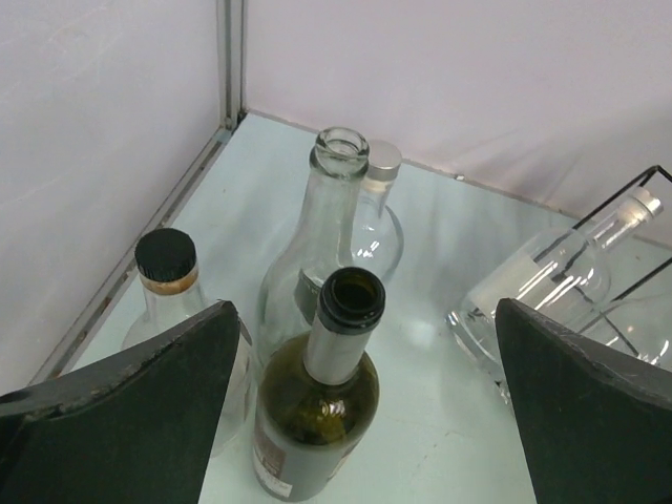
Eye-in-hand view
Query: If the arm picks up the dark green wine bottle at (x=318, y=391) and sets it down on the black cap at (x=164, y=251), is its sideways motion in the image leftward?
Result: yes
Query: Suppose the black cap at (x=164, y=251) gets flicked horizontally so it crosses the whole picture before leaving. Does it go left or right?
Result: right
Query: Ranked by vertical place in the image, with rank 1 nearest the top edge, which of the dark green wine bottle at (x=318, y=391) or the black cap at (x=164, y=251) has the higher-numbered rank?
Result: the dark green wine bottle
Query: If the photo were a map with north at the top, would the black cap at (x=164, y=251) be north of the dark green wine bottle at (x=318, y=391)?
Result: yes
